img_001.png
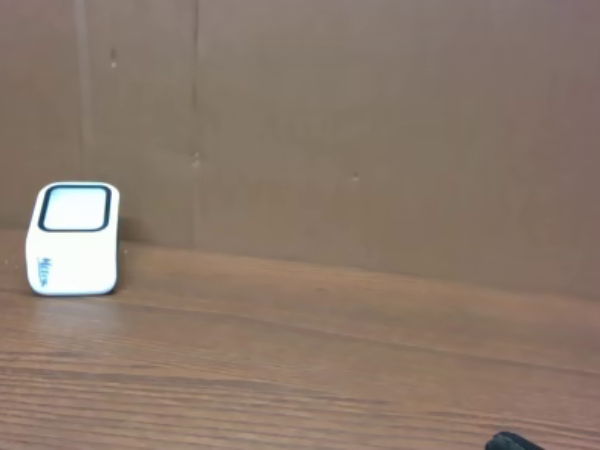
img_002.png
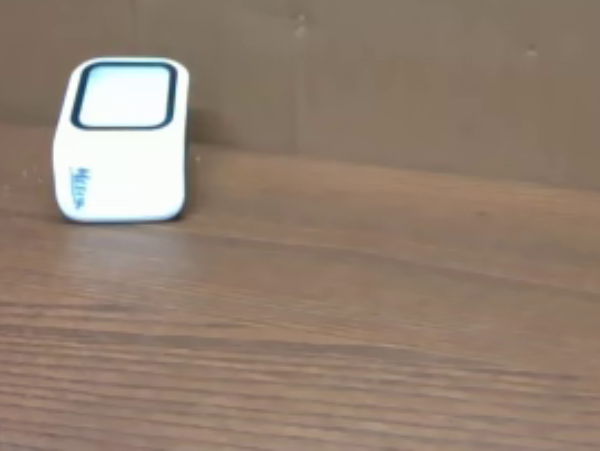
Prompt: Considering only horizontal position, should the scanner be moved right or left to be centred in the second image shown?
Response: right

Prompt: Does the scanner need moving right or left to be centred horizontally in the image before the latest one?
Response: right

